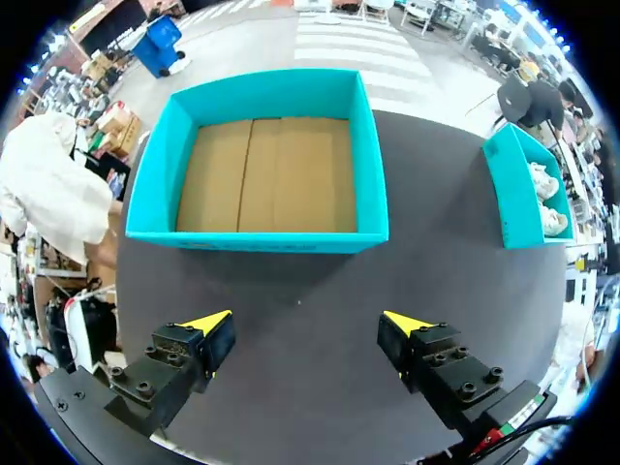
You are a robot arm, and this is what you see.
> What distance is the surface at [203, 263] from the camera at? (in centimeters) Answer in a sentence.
The z-distance from the camera to the surface at [203, 263] is 35.3 centimeters.
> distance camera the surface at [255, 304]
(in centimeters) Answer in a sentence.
The surface at [255, 304] appears at a camera distance of 34.1 centimeters.
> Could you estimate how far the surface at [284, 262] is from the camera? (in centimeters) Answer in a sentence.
Seen from the camera, the surface at [284, 262] lies at a depth of 35.0 centimeters.
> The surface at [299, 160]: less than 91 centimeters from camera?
yes
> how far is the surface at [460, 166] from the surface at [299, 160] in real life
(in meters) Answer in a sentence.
As the crow flies, the surface at [299, 160] to the surface at [460, 166] is 0.388 meters.
